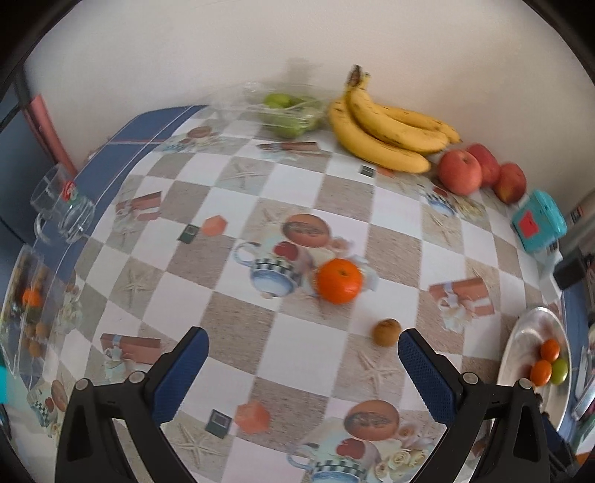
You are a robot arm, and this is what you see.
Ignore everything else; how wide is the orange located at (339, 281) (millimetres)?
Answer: Roughly 39 millimetres.
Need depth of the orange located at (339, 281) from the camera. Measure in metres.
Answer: Roughly 0.185 metres.
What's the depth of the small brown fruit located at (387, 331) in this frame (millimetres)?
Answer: Roughly 175 millimetres.
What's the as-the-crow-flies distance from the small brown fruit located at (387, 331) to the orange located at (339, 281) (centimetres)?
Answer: Roughly 5.9 centimetres.
